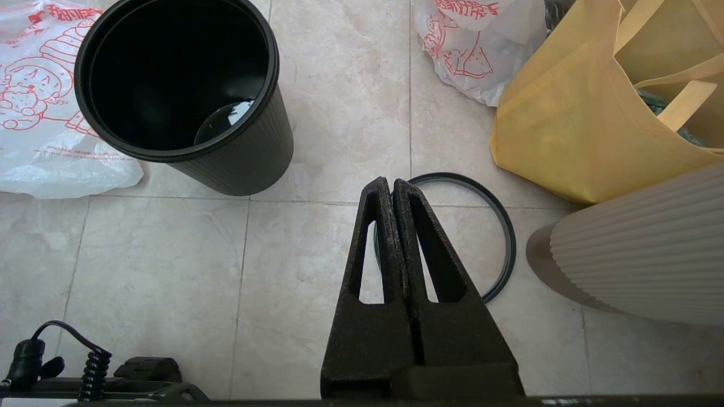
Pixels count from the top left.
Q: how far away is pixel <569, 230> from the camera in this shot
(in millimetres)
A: 547
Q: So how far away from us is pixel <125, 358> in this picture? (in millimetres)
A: 624
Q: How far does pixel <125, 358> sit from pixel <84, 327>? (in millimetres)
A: 96
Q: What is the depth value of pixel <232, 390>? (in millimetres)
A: 613
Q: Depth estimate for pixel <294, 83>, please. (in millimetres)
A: 739
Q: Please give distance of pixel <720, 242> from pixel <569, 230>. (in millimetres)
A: 224
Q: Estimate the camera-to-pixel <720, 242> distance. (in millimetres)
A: 323
